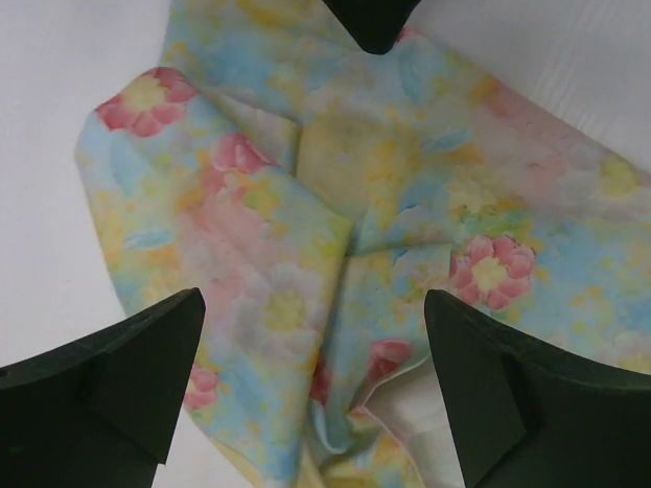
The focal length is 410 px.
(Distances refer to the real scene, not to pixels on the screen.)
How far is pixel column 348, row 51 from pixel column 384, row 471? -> It comes to 24.2 cm.
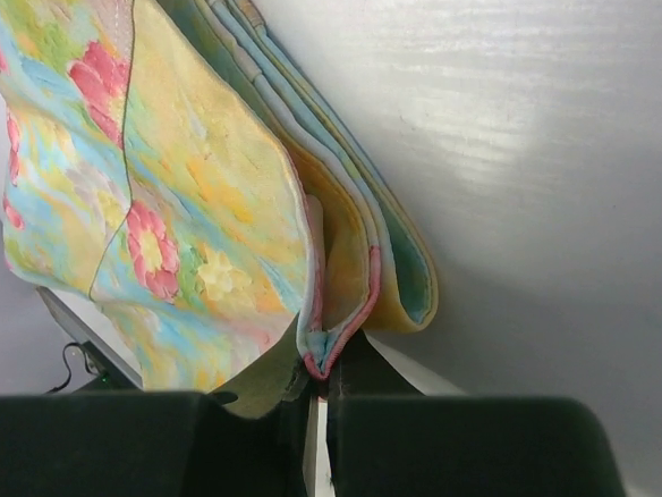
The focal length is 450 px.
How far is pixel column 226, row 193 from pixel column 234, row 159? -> It comes to 1.5 cm.
